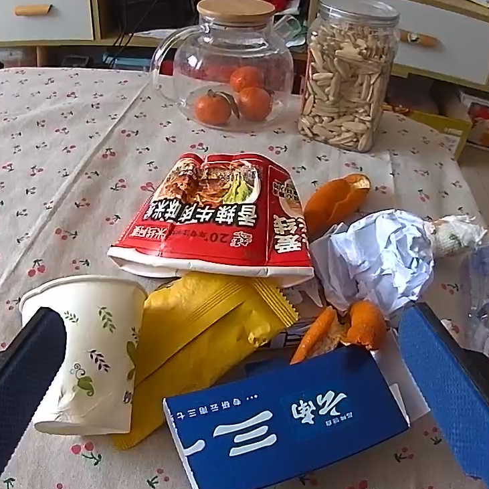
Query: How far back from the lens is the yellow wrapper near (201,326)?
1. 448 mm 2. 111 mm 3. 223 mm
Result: 3. 223 mm
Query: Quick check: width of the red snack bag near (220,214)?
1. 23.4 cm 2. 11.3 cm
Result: 2. 11.3 cm
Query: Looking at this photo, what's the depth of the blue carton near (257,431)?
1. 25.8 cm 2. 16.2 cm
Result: 2. 16.2 cm
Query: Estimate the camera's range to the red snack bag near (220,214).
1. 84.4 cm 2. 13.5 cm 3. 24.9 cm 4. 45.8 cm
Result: 3. 24.9 cm
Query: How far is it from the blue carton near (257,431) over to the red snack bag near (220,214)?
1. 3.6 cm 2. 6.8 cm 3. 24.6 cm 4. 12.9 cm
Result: 4. 12.9 cm
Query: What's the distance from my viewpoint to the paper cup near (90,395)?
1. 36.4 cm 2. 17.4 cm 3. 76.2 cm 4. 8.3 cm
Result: 2. 17.4 cm
